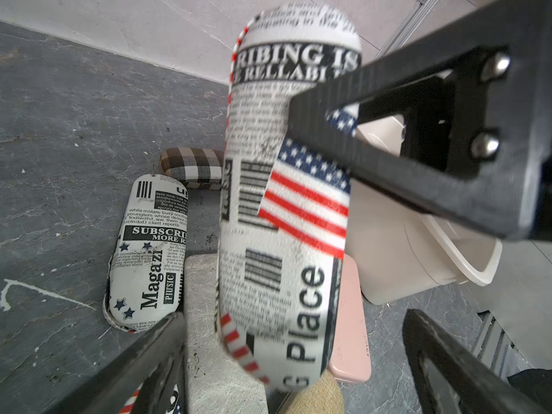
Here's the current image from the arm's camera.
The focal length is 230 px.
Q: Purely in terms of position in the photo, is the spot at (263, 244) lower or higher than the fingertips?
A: The spot at (263, 244) is higher in the photo.
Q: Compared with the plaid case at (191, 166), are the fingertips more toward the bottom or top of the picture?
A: The fingertips are nearer the bottom of the picture than the plaid case at (191, 166).
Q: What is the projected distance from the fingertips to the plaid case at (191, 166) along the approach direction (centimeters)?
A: Estimated 23.6 cm.
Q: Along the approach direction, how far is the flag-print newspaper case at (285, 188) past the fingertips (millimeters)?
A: Something like 16 mm.
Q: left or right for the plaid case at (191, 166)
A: Pretty sure it's left.
